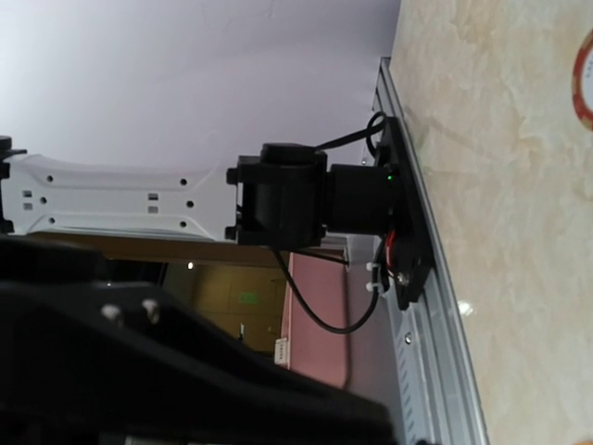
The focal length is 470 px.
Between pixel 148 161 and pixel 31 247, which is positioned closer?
pixel 31 247

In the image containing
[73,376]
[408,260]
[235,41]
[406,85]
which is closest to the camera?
[73,376]

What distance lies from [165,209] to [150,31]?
28.9 cm

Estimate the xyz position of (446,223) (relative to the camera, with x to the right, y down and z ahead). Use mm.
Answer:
(105, 1, 313)

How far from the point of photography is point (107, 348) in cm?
7.8

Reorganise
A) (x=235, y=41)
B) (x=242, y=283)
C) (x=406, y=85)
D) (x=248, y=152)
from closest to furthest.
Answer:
(x=406, y=85) < (x=235, y=41) < (x=248, y=152) < (x=242, y=283)

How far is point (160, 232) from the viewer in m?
0.39

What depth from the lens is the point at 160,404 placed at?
0.260 ft

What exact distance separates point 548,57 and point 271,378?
6.97 inches

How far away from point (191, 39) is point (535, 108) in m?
0.45

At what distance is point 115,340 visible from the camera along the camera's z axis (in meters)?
0.08

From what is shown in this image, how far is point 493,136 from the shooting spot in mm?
241

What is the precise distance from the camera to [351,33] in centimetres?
53.3

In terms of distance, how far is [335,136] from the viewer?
2.162 feet

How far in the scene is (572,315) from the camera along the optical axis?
0.529 feet

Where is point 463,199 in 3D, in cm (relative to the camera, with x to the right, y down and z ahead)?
(10.7, -1.4, 28.3)

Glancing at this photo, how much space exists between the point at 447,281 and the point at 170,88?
455 millimetres

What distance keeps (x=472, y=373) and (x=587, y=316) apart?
110 millimetres

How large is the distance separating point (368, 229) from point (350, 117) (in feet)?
0.86

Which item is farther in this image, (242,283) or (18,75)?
(242,283)

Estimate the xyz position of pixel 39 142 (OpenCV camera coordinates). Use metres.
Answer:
(-0.392, -0.125, 0.677)

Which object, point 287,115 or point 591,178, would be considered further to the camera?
point 287,115

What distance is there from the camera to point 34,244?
11.3 centimetres
